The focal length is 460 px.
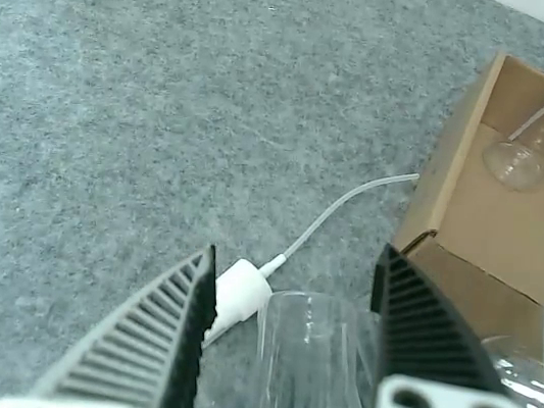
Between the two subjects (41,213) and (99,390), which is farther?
(41,213)

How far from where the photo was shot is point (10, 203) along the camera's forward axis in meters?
0.210

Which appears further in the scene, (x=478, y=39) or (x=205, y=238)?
(x=478, y=39)

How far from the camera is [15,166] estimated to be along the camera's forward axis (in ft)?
0.716

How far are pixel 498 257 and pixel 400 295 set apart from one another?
0.162 meters

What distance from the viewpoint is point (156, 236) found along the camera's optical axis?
8.43 inches

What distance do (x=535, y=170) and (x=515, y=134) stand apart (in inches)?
0.99

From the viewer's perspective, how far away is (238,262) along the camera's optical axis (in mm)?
203

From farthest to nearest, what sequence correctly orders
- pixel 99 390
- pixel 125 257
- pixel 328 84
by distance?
pixel 328 84 → pixel 125 257 → pixel 99 390

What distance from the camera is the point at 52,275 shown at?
199 mm

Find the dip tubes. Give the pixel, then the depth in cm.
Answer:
(318, 222), 22.8 cm

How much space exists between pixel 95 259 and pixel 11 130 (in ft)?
0.268

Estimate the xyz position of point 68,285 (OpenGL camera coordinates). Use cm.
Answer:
(-8.7, -3.5, -19.9)

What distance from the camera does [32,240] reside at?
0.205 metres

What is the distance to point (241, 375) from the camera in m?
0.193

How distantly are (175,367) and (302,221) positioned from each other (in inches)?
5.71

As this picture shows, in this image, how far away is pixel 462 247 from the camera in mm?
239

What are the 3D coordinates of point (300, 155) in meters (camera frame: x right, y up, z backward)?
(0.015, 0.026, -0.245)
